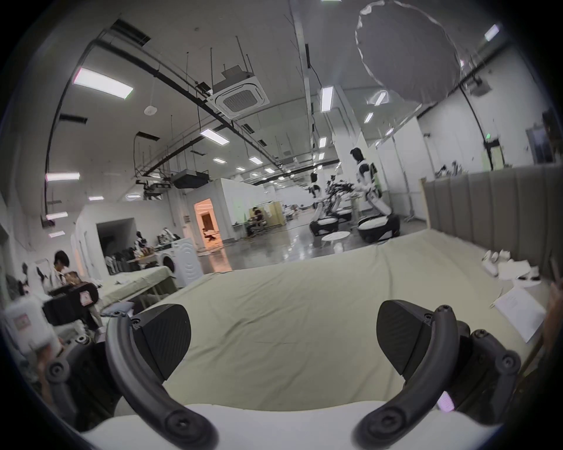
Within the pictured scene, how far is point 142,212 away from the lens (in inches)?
225.55

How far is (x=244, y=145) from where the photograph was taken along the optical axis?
821.7cm

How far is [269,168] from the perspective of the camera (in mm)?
8669

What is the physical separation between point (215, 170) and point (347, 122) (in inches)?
291.85

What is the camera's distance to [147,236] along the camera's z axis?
223.76 inches

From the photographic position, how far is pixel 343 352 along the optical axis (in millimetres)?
325

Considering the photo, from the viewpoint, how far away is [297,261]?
1.207m

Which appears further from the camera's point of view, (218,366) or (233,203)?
(233,203)

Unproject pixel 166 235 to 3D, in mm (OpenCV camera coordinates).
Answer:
(-2098, 184, 2601)

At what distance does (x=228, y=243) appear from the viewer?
300.39 inches

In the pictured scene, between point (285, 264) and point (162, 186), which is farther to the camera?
point (162, 186)

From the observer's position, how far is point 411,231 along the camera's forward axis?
2.258 metres

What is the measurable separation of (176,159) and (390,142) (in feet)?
29.928

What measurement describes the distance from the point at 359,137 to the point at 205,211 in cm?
747.5

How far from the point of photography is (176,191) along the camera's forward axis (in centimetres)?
715.9

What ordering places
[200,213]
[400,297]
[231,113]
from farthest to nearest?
1. [200,213]
2. [231,113]
3. [400,297]

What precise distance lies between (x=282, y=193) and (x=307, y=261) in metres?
7.532

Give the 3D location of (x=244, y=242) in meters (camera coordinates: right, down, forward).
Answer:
(-1.484, 0.721, 6.680)

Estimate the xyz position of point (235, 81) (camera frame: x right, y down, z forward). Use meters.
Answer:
(-0.863, -2.677, 2.270)

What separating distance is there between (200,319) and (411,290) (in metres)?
0.892

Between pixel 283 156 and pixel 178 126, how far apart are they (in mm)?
5725

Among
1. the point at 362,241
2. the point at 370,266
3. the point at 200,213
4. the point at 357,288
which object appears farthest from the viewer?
the point at 200,213

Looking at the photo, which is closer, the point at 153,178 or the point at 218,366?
the point at 218,366
